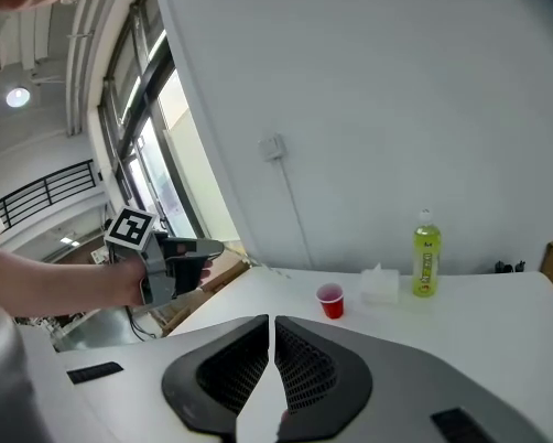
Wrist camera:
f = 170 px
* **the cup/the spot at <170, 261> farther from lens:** the cup
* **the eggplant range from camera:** not in frame
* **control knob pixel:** not in this picture
